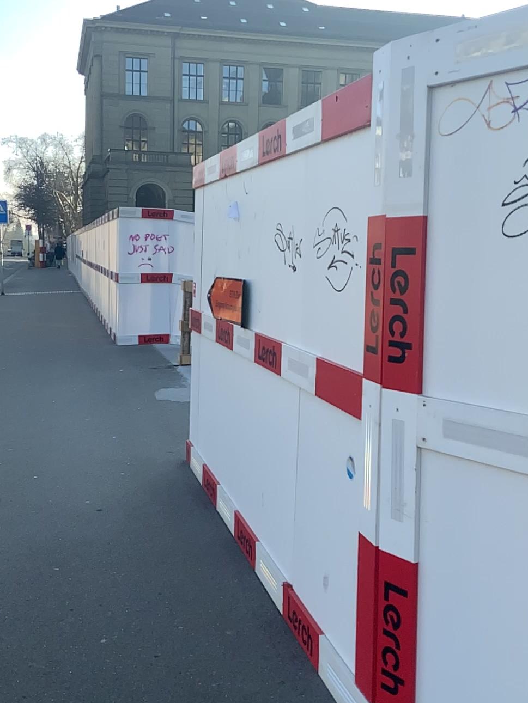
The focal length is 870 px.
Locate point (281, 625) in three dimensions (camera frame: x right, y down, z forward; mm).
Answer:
(71, 1105, 3507)

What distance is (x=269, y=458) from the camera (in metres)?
3.94

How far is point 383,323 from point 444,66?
0.74 metres

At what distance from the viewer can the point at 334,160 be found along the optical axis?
310 centimetres

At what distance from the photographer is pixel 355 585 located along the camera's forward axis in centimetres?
271

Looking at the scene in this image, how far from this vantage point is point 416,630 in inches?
101

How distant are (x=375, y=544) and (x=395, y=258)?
2.83 feet

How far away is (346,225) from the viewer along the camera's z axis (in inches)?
118

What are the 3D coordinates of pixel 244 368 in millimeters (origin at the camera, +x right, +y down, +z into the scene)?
(-97, 86, 4392)

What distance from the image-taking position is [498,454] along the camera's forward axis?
2.26 meters

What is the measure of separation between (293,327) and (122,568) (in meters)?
1.50

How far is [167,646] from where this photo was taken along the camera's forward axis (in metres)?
3.35

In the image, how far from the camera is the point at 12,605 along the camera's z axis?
3.67m

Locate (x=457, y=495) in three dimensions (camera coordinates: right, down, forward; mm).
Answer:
(530, 394, 2388)

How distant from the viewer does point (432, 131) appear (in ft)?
7.80
